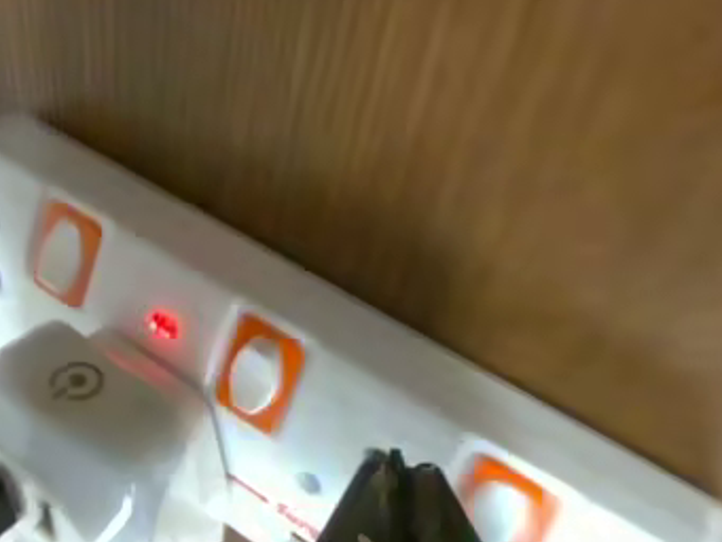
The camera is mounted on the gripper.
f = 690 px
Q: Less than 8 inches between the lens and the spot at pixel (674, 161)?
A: yes
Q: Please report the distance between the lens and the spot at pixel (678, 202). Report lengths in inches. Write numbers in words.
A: four inches
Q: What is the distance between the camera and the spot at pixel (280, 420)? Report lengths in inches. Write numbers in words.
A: six inches
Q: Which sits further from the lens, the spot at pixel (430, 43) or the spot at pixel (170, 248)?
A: the spot at pixel (170, 248)
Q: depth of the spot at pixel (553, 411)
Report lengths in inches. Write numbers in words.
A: five inches
